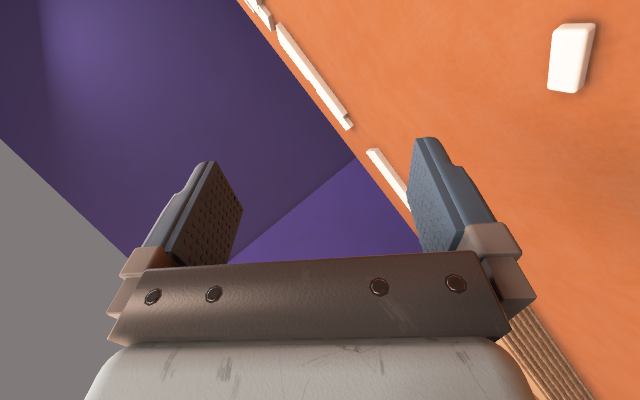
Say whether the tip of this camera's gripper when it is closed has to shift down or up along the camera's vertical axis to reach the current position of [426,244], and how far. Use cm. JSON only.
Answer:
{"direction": "down", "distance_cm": 3.1}

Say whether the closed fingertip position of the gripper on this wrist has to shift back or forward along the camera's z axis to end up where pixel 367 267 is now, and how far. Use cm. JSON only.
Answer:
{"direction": "back", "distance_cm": 6.6}

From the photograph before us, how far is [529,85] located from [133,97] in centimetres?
155.9

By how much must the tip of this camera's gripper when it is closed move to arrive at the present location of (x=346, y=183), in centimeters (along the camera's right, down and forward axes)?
(14.8, -8.0, 123.1)

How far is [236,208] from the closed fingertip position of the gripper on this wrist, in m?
0.049

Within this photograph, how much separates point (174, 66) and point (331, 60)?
1.055 m

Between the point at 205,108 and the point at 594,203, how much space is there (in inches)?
55.55

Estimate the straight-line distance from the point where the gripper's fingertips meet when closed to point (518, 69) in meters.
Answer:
0.214

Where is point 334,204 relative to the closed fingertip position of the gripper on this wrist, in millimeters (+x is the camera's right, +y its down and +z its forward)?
(83, 36, 1246)

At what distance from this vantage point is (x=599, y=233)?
25.8cm

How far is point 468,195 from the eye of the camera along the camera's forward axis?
0.275 feet

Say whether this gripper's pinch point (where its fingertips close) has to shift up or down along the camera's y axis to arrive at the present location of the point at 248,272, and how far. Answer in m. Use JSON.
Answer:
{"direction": "down", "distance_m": 0.031}

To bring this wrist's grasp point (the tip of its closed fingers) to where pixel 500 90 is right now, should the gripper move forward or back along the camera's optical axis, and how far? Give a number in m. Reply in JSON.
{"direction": "forward", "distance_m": 0.109}

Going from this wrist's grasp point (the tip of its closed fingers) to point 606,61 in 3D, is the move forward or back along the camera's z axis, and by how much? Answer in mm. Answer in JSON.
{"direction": "forward", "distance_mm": 28}

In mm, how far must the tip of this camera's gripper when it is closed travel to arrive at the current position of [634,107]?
217

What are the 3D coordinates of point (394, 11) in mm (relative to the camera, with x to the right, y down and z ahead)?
(86, -219, 287)

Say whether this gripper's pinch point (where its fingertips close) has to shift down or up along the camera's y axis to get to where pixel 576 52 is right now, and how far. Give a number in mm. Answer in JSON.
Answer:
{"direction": "up", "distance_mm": 84}

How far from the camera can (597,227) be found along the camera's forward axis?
25.4 cm

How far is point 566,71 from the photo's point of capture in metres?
0.172

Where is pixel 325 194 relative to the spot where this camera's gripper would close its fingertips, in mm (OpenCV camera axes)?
(32, -19, 1233)
